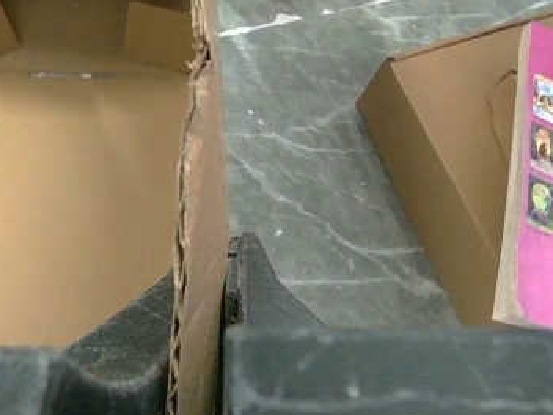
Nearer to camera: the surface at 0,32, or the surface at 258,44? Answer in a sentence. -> Between the surface at 0,32 and the surface at 258,44, the one closer to the camera is the surface at 0,32.
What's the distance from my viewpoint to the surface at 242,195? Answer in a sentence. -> The distance between the lens and the surface at 242,195 is 16.9 inches.
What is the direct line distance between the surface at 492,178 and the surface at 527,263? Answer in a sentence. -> From the surface at 492,178 to the surface at 527,263 it is 3.1 inches.
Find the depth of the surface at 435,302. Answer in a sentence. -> The distance between the lens and the surface at 435,302 is 17.1 inches.
